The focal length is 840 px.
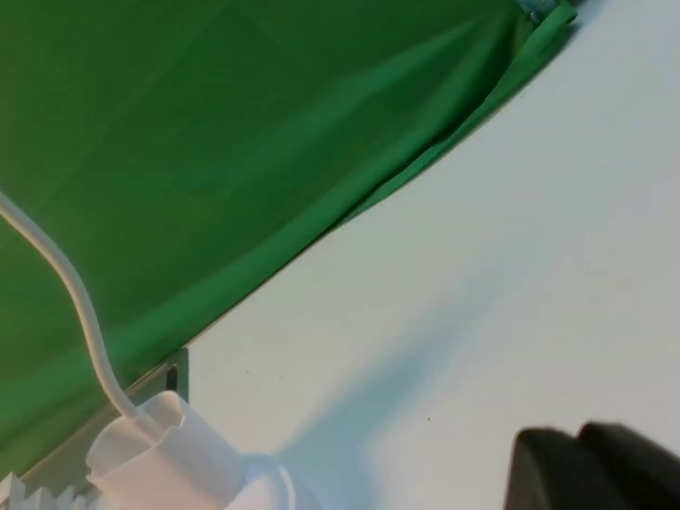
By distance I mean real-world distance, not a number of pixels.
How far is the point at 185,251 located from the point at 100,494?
19.4 centimetres

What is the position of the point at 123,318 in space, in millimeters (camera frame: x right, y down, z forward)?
(-176, 52, 670)

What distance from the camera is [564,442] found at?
11.6 centimetres

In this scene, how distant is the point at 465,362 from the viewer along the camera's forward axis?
0.451 meters

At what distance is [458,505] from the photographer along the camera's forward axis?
0.382m

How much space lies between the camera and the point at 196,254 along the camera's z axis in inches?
25.81

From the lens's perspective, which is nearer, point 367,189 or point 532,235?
point 532,235

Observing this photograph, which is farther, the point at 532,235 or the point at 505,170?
the point at 505,170

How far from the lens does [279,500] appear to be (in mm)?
414

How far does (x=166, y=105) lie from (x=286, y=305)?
0.174 meters

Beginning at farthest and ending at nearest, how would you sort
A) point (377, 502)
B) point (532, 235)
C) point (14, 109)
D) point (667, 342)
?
1. point (14, 109)
2. point (532, 235)
3. point (377, 502)
4. point (667, 342)

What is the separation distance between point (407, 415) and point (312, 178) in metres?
0.254

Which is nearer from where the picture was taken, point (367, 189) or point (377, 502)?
point (377, 502)

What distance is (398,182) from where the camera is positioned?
644mm

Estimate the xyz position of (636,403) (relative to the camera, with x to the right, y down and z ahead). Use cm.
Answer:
(12.2, 6.2, 36.5)

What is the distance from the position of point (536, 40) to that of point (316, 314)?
0.255 meters

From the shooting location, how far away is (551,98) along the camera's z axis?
1.957 ft

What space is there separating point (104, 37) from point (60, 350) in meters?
0.260

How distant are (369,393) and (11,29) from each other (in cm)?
35.5

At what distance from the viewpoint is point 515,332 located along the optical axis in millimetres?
443

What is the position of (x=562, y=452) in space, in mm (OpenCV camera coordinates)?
(28, 25, 112)

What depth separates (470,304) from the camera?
484mm

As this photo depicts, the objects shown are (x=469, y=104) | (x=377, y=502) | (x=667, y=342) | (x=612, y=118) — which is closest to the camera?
(x=667, y=342)
